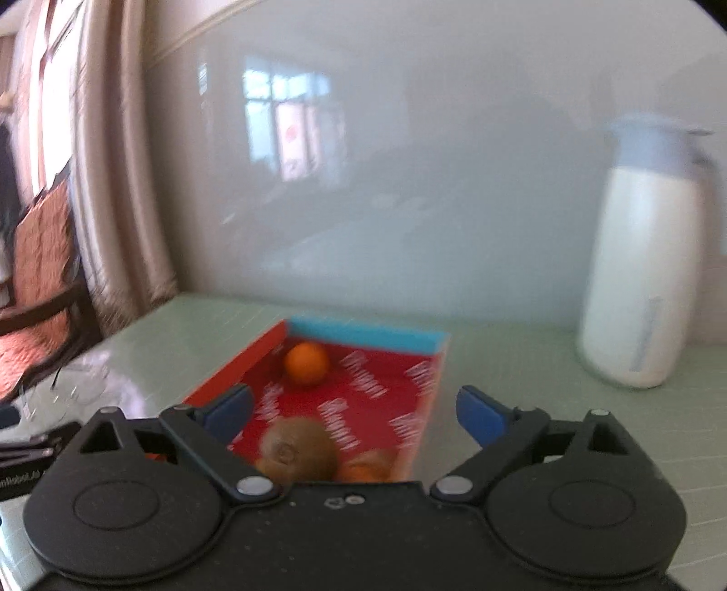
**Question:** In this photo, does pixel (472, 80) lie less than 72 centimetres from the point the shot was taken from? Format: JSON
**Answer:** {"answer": true}

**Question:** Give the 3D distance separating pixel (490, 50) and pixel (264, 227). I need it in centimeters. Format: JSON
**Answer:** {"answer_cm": 42.7}

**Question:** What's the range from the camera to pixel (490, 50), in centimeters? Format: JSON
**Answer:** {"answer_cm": 29.0}

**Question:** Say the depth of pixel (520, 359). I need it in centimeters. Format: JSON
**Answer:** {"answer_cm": 33.9}

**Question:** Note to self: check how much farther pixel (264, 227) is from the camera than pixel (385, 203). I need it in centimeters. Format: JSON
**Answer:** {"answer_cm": 9.8}

